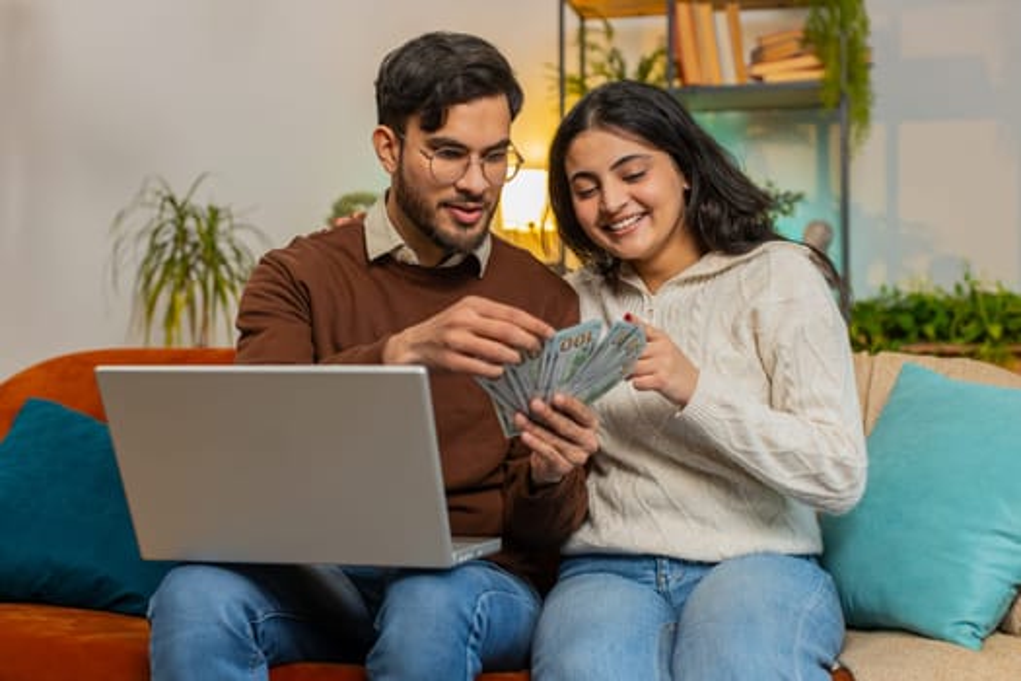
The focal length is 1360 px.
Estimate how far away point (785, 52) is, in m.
4.008
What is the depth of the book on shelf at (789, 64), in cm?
399.2
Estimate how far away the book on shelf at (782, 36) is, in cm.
400.4
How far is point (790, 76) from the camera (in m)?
3.994
